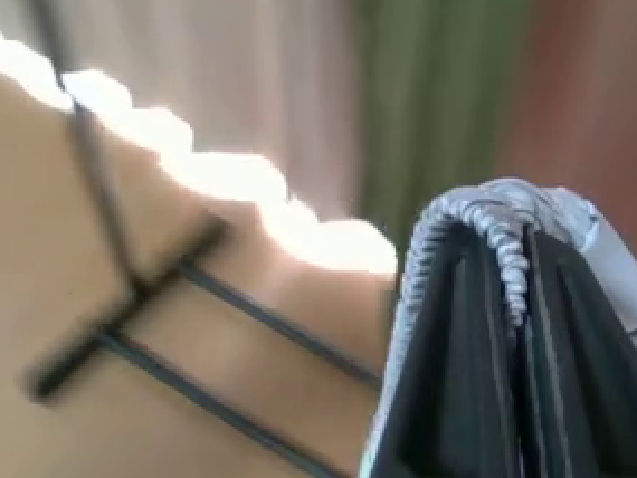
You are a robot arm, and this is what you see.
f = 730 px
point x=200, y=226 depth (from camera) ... 45.4 in.
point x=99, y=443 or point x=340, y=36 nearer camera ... Point x=340, y=36.
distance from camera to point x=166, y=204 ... 46.5 in.
